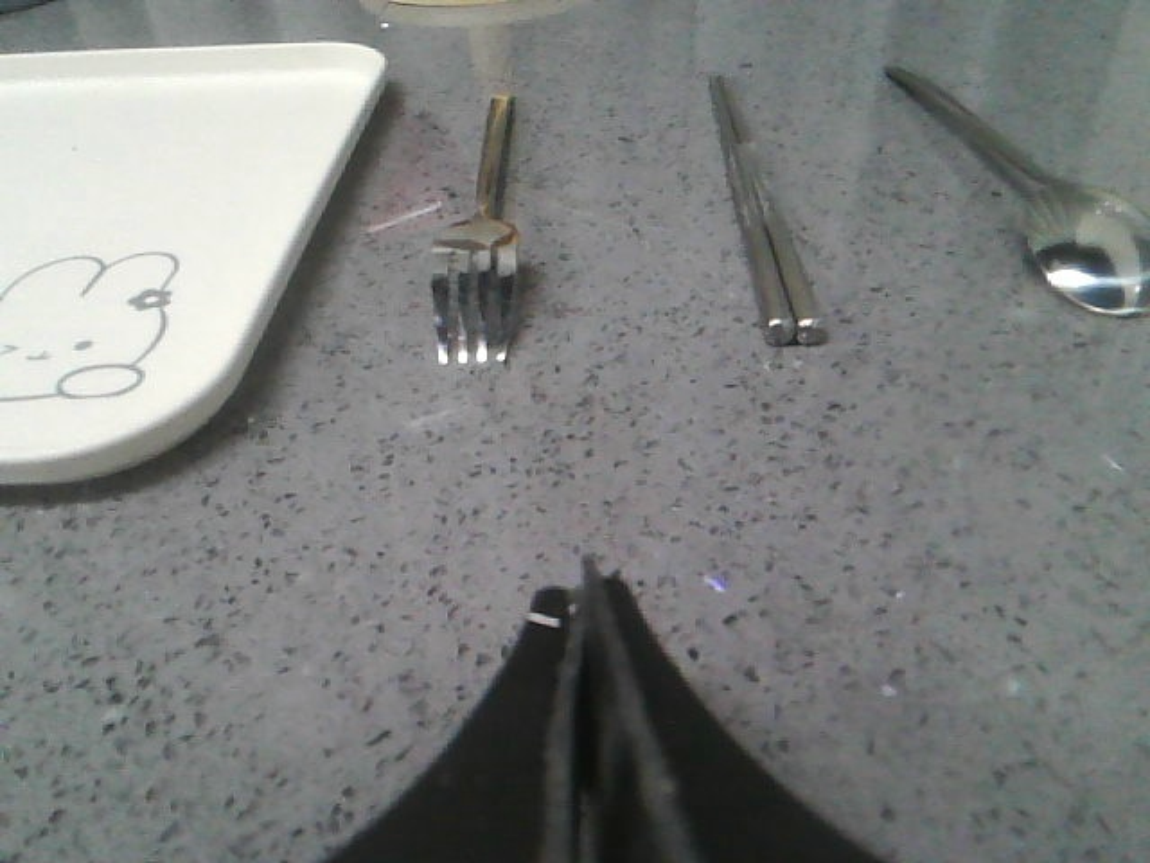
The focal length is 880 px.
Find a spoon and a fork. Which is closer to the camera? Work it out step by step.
Spoon: at (1061, 207), depth ≈ 25.1 cm
Fork: at (477, 252), depth ≈ 22.6 cm
Comparison: 22.6 < 25.1
Answer: fork
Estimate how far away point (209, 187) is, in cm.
30.3
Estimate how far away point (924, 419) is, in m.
0.20
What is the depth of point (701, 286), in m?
0.24
